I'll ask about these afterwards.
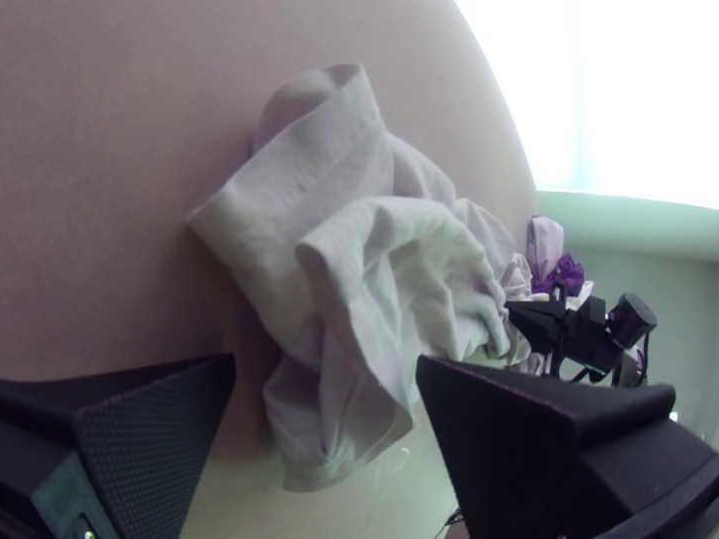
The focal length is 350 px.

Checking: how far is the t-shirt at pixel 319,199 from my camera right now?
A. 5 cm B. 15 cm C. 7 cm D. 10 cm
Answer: D
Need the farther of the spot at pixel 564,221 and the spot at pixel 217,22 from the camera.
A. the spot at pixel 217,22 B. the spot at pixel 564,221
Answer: B
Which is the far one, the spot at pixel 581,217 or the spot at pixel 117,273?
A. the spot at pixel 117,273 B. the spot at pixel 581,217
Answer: B
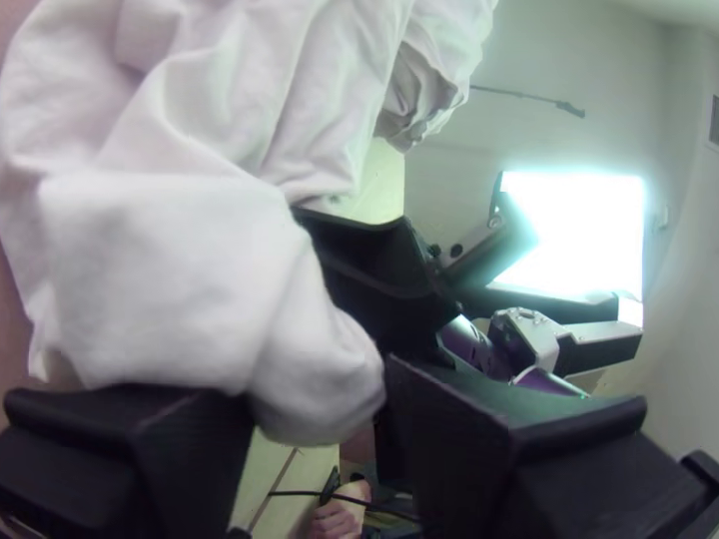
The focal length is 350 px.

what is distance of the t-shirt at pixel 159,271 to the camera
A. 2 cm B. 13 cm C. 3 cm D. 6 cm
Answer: D
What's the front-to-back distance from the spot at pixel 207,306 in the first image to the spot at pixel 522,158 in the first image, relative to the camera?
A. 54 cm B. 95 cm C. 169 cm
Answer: A
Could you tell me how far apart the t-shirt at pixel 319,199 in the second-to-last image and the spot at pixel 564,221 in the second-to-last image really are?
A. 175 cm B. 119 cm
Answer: A
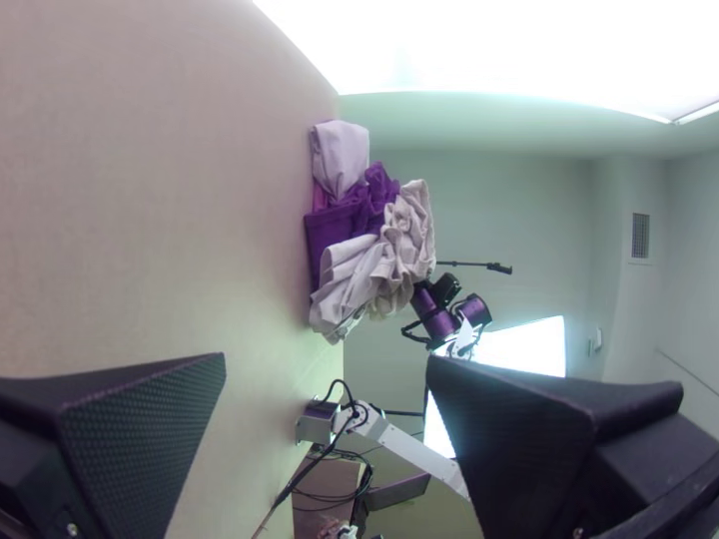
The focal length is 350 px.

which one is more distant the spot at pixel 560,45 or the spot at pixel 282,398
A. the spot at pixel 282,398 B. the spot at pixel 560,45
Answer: B
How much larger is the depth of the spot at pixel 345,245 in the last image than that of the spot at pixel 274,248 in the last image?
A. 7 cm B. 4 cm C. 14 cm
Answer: A
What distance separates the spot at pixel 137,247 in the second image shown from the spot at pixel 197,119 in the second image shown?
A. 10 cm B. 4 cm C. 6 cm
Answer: C
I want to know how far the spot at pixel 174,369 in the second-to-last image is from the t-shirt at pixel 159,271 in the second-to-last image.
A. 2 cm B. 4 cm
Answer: A
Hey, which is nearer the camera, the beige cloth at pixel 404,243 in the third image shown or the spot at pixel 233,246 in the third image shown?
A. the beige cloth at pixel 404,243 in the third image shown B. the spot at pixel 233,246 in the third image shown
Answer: B
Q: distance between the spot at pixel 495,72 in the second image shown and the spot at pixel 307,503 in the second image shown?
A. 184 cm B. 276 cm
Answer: A
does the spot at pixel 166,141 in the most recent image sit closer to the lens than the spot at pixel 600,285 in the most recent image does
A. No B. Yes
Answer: B
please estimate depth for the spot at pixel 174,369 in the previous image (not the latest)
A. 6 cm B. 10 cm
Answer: A
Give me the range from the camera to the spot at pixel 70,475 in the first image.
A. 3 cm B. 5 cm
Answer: A
